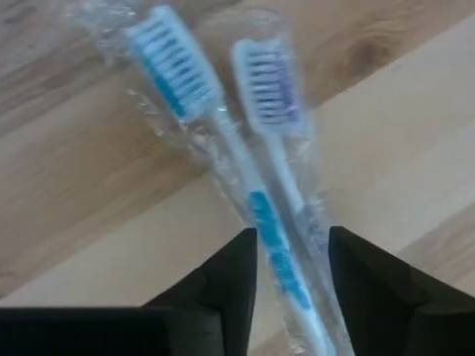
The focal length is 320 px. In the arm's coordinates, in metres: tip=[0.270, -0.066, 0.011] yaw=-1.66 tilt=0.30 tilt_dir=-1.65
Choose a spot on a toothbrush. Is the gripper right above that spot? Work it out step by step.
Toothbrush: at (167, 50)
Spot straight below the gripper: (285, 222)
Offset right in the image ≈ -0.036 m
Offset up in the image ≈ 0.059 m
Image right, in the arm's axes = (cos(yaw), sin(yaw)) = (cos(-1.66), sin(-1.66)) = (-0.089, -0.996)
Image up, in the arm's axes = (-sin(yaw), cos(yaw)) = (0.996, -0.089)
Move = offset right × image right + offset up × image up = -0.036 × (-0.089, -0.996) + 0.059 × (0.996, -0.089) = (0.062, 0.031) m
Goal = tip + move = (0.270, -0.066) + (0.062, 0.031) = (0.332, -0.035) m
Distance to move = √(0.062² + 0.031²) = 0.069 m
Lined up (within 0.02 m)? 0.069 ≥ 0.02, so no
